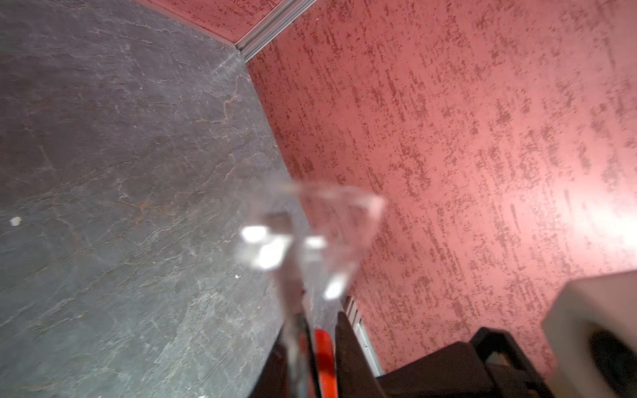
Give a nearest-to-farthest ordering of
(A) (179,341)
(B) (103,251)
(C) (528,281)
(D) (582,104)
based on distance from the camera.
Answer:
(B) (103,251) → (A) (179,341) → (D) (582,104) → (C) (528,281)

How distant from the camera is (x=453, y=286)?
562 millimetres

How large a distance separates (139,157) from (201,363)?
0.833ft

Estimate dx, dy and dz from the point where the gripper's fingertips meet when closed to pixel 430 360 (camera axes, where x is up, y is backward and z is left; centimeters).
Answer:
(-2.2, -1.3, -5.5)

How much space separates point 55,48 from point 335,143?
482 mm

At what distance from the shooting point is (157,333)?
247 millimetres

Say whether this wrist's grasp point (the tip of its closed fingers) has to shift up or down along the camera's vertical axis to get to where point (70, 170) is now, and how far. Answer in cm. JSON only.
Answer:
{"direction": "up", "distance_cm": 7.6}

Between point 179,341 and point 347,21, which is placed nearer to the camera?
point 179,341

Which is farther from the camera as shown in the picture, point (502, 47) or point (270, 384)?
point (502, 47)

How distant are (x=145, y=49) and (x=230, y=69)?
0.615 ft

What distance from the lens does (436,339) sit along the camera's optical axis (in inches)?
24.01

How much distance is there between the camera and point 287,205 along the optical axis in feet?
1.771

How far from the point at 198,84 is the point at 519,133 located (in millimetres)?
626

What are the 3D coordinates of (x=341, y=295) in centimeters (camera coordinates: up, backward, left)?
(-27.0, -66.4, -7.6)

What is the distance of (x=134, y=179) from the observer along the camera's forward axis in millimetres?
274

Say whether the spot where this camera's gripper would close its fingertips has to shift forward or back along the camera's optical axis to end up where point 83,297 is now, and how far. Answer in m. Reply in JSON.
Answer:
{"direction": "forward", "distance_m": 0.114}

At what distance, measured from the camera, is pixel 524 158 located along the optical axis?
0.452 metres

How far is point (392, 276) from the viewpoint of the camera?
616mm

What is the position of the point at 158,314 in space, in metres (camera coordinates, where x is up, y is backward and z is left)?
(-0.124, -0.253, 0.179)

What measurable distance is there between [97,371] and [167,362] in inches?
2.42

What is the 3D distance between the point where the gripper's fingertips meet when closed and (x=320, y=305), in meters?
0.479

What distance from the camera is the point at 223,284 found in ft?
1.091

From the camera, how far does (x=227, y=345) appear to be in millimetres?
311

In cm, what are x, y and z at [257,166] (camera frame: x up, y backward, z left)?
(6.1, -48.5, 12.7)

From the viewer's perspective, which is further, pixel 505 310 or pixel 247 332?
pixel 505 310

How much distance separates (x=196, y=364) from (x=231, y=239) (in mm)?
158

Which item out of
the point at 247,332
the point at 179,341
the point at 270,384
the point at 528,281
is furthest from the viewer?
the point at 528,281
